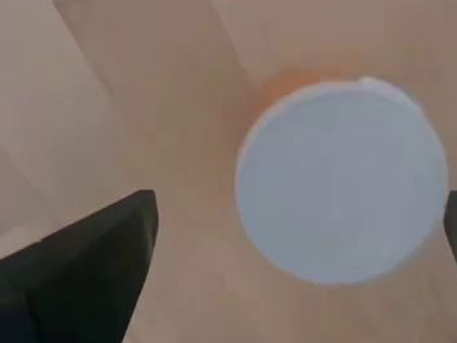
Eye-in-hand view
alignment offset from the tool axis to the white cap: 7 millimetres to the right and 23 millimetres up.
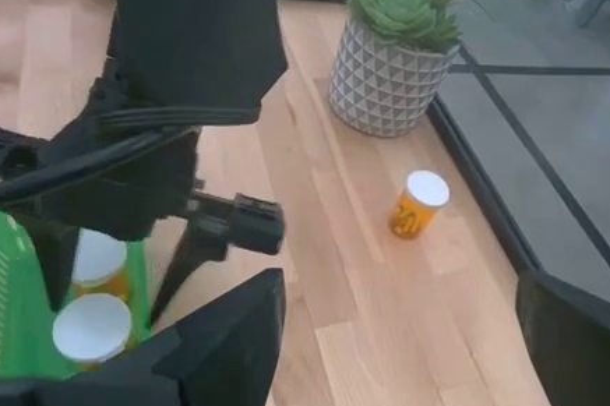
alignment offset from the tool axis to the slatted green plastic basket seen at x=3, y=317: 272 millimetres to the left and 130 millimetres down.
